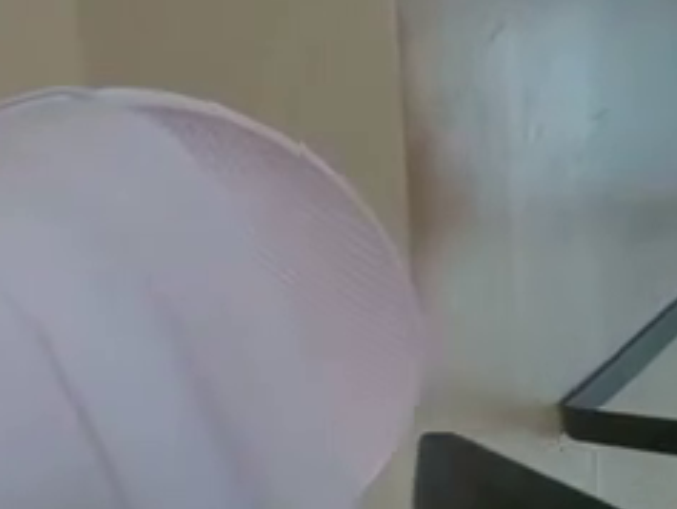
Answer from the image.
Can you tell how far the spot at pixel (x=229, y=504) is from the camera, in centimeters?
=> About 11.6 cm
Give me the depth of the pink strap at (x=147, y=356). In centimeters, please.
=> About 10.8 cm
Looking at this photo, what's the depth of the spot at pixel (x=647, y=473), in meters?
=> About 0.333 m
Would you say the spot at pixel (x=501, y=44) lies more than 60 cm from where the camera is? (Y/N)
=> N
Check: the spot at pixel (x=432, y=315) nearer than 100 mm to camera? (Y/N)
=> N
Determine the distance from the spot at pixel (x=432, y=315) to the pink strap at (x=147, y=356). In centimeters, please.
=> About 13.7 cm
